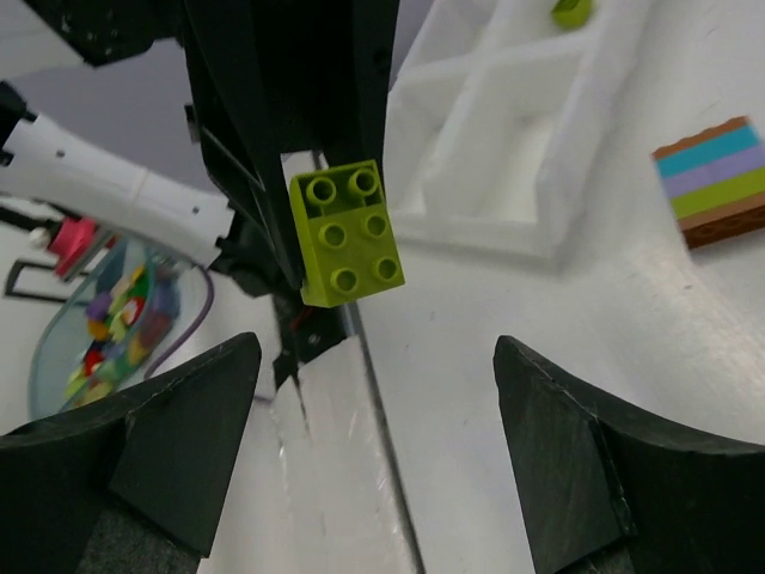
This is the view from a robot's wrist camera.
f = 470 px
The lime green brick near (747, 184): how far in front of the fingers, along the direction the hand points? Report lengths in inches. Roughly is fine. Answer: About 7 inches
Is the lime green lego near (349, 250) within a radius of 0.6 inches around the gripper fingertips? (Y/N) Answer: N
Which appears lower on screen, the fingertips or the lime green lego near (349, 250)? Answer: The fingertips
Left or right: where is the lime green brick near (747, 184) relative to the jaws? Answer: Right
